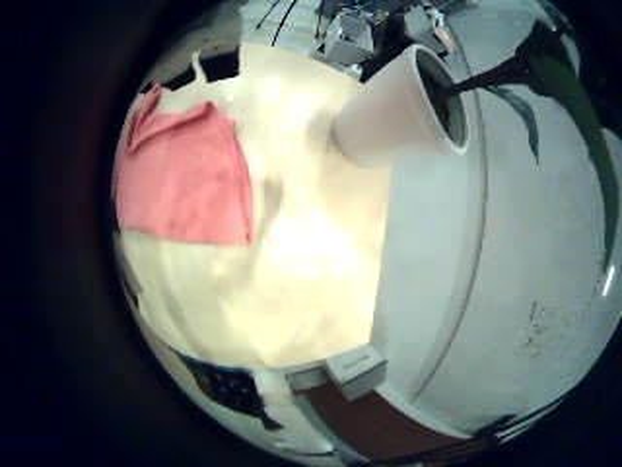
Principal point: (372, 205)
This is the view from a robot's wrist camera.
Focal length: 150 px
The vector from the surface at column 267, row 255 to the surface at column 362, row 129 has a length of 10.8 inches.
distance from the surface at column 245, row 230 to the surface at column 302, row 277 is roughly 5.5 inches
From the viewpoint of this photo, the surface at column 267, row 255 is 8.6 inches away.
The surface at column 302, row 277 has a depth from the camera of 10.2 inches.
